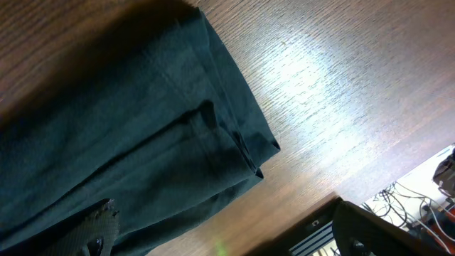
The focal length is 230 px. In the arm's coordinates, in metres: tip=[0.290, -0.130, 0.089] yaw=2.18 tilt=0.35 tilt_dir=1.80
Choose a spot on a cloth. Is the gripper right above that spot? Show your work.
Cloth: at (157, 142)
Where the gripper would land: (186, 113)
Gap right in the image ≈ -0.024 m
Gap up in the image ≈ -0.020 m
Image right, in the arm's axes = (cos(yaw), sin(yaw)) = (cos(2.18), sin(2.18)) = (-0.572, 0.820)
Image up, in the arm's axes = (-sin(yaw), cos(yaw)) = (-0.820, -0.572)
Move = gap right * image right + gap up * image up = -0.024 * (-0.572, 0.820) + (-0.020) * (-0.820, -0.572) = (0.030, -0.008) m
Goal = tip + move = (0.290, -0.130) + (0.030, -0.008) = (0.320, -0.138) m
Distance to move = sqrt(0.030^2 + (-0.008)^2) = 0.031 m
Lined up (within 0.02 m)? 0.031 >= 0.02, so no
